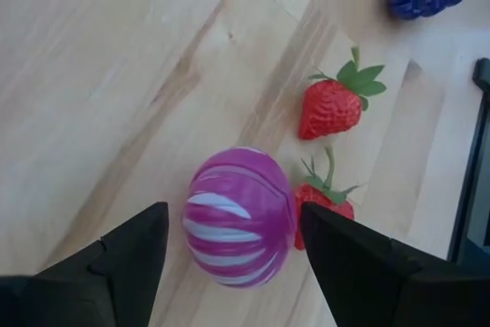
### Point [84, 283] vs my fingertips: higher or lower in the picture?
lower

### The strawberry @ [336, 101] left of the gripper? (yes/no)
no

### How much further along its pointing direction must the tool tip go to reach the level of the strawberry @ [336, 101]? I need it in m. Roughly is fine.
roughly 0.06 m

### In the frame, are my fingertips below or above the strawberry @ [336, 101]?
below

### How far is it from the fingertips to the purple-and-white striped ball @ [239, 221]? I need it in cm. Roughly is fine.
roughly 1 cm

